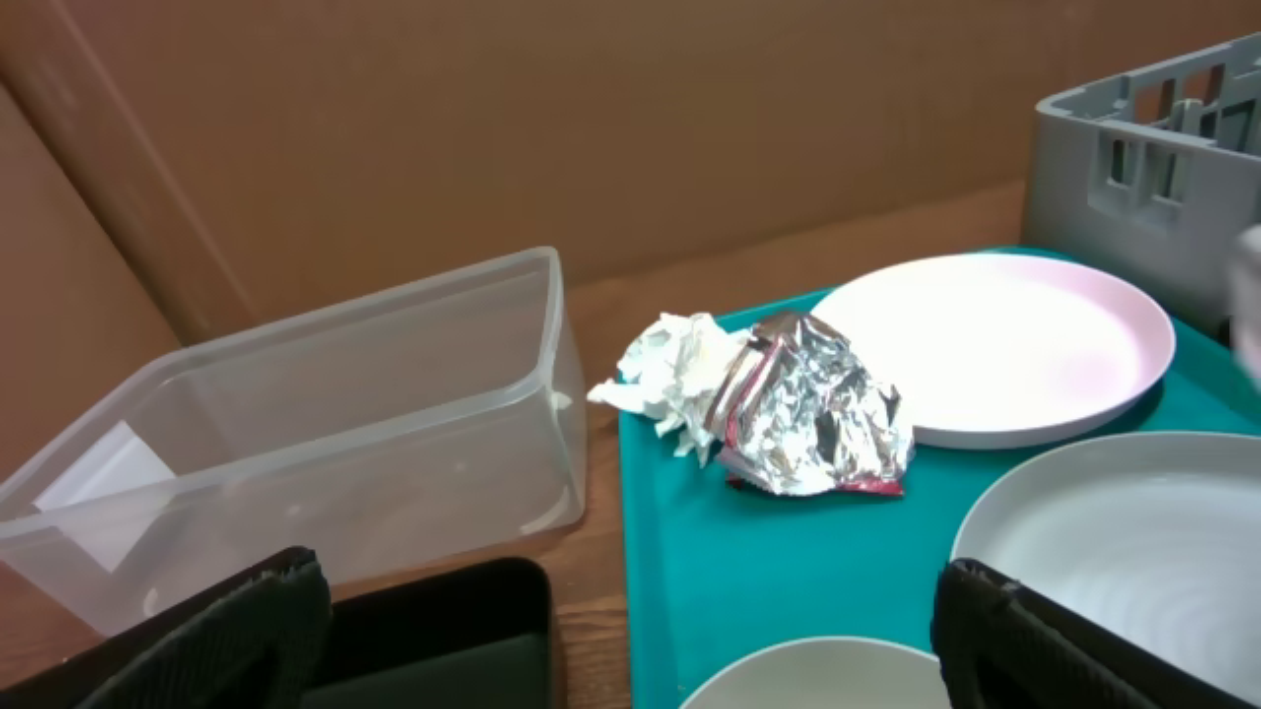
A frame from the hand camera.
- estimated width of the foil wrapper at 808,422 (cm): 9.4
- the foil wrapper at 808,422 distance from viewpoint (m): 0.304
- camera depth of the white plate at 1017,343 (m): 0.367
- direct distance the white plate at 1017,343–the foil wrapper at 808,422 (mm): 157
